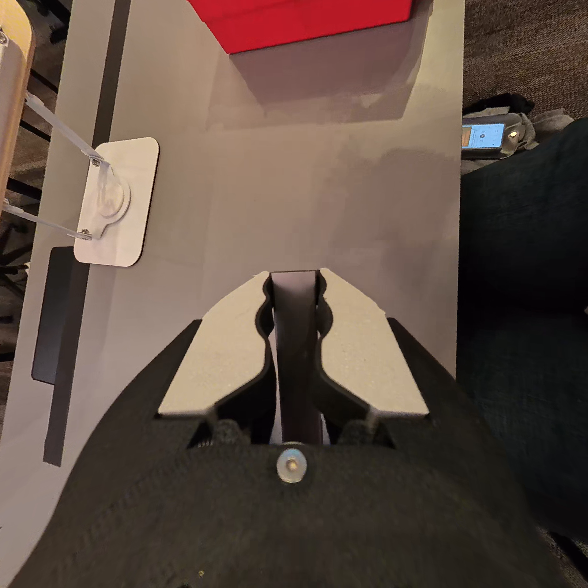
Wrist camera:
For my depth test, please say which of the hub seen at x=294, y=334 and the grey table seen at x=286, y=197 is the farther object. Answer in a sentence.
It would be the grey table.
From this vantage point, how far off is the red bin seen at x=305, y=22? No need to be exact. Tell me briefly.
Close to 0.32 meters.
does the point at x=256, y=104 sit closer to the lens than the point at x=405, y=131 does
no
Has the point at x=514, y=552 got more than 0.07 meters of space between it and the camera?
no
